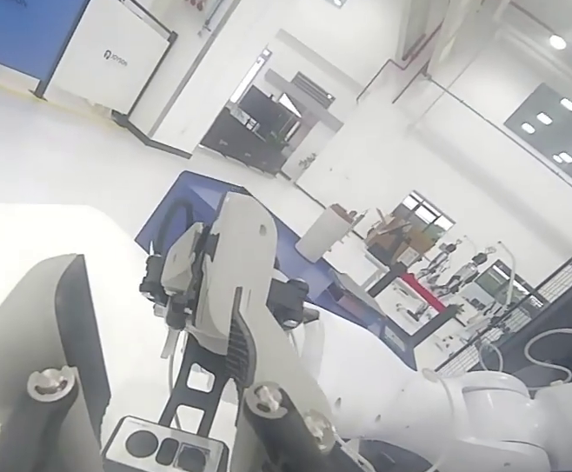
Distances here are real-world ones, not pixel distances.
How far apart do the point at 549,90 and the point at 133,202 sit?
19.849ft

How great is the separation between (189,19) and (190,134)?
1223mm

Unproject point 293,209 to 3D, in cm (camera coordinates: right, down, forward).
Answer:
(8.9, -38.1, 640.0)

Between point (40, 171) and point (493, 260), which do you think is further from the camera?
point (493, 260)

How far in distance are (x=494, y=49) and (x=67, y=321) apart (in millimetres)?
7845

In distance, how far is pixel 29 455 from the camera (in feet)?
0.204

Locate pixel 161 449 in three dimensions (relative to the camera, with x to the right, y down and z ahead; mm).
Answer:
(-66, 119, 210)

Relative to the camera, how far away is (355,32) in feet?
22.522

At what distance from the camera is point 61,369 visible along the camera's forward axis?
8.3 cm

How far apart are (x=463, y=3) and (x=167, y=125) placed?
4.190 metres

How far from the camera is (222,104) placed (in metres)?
5.285

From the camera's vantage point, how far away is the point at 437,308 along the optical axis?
256.1 cm

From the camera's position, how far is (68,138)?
3197 mm

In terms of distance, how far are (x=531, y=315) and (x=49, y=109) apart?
3749 millimetres

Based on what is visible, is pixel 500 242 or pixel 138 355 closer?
pixel 138 355

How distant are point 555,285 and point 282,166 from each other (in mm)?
5114

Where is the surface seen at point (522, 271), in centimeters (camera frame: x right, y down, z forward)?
(313.1, 51.6, 647.3)

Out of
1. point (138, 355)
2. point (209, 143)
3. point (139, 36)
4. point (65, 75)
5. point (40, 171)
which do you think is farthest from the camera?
point (209, 143)

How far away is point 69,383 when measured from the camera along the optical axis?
0.079 m

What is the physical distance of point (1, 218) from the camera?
53.8 centimetres

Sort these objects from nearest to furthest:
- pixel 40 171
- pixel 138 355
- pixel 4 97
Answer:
pixel 138 355 → pixel 40 171 → pixel 4 97

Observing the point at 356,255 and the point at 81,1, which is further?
the point at 356,255

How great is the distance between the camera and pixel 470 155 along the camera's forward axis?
22.665 ft
